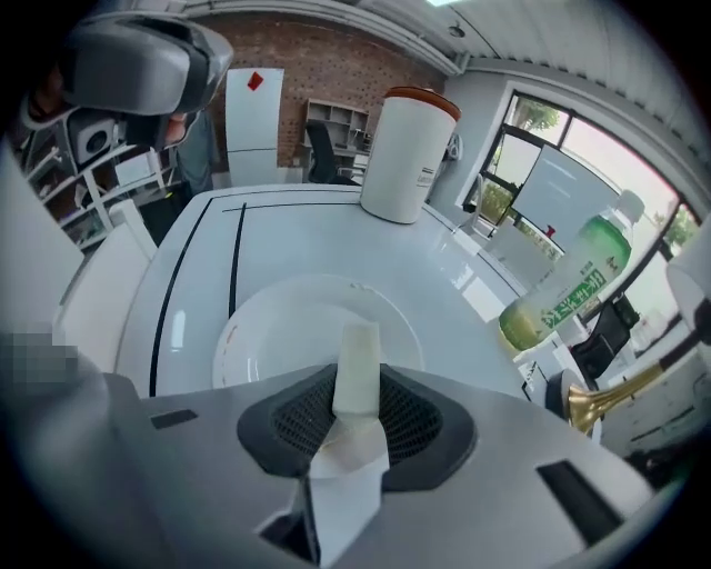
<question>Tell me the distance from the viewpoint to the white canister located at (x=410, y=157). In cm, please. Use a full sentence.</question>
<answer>Measured from the camera, the white canister located at (x=410, y=157) is 21.9 cm away.</answer>
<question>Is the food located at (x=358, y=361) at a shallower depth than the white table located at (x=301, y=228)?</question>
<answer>yep</answer>
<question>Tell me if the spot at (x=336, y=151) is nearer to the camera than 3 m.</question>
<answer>yep</answer>
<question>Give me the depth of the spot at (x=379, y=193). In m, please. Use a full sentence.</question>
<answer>From the viewpoint of this photo, the spot at (x=379, y=193) is 0.278 m away.</answer>
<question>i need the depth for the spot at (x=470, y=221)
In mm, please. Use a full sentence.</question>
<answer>Relative to the camera, the spot at (x=470, y=221) sits at a depth of 1081 mm.</answer>
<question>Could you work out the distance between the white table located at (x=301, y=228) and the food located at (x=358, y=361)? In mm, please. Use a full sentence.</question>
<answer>The actual distance between the white table located at (x=301, y=228) and the food located at (x=358, y=361) is close to 200 mm.</answer>
